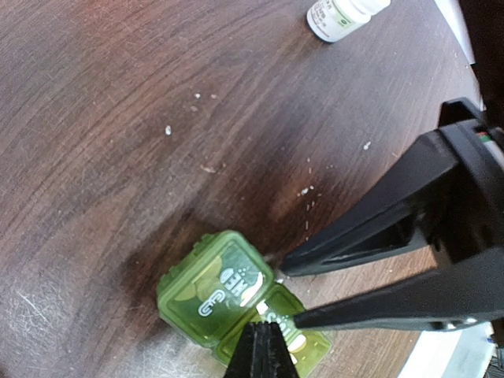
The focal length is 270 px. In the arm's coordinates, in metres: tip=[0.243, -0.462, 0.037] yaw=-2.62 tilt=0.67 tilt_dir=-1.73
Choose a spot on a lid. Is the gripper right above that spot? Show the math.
Lid: at (205, 293)
Going straight down, the gripper lands at: (235, 312)
Error right in the picture ≈ -0.021 m
Error up in the picture ≈ 0.020 m
Picture right, in the arm's axes = (cos(yaw), sin(yaw)) = (cos(-2.62), sin(-2.62)) = (-0.867, -0.498)
Picture up, in the arm's axes = (-sin(yaw), cos(yaw)) = (0.498, -0.867)
Move = error right × picture right + error up × picture up = -0.021 × (-0.867, -0.498) + 0.020 × (0.498, -0.867) = (0.028, -0.007) m
New position = tip + move = (0.243, -0.462) + (0.028, -0.007) = (0.271, -0.469) m
Length of the move = √(0.028² + (-0.007)²) = 0.029 m
Lined up (within 0.02 m)? 0.029 ≥ 0.02, so no
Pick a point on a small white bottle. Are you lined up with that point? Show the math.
Small white bottle: at (333, 19)
Going straight down, the gripper lands at: (235, 312)
Error right in the picture ≈ 0.049 m
Error up in the picture ≈ 0.162 m
Picture right, in the arm's axes = (cos(yaw), sin(yaw)) = (cos(-2.62), sin(-2.62)) = (-0.867, -0.498)
Picture up, in the arm's axes = (-sin(yaw), cos(yaw)) = (0.498, -0.867)
Move = error right × picture right + error up × picture up = 0.049 × (-0.867, -0.498) + 0.162 × (0.498, -0.867) = (0.038, -0.165) m
New position = tip + move = (0.243, -0.462) + (0.038, -0.165) = (0.281, -0.627) m
Length of the move = √(0.038² + (-0.165)²) = 0.169 m
Lined up (within 0.02 m)? 0.169 ≥ 0.02, so no
